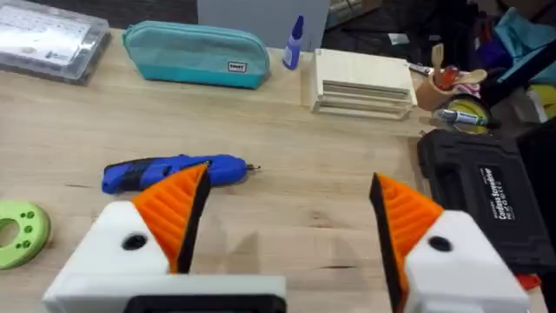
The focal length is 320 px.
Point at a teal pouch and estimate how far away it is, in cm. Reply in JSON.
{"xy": [180, 52], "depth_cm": 54.5}
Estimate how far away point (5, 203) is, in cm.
43.0
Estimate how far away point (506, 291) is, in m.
0.11
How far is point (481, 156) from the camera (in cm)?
54.5
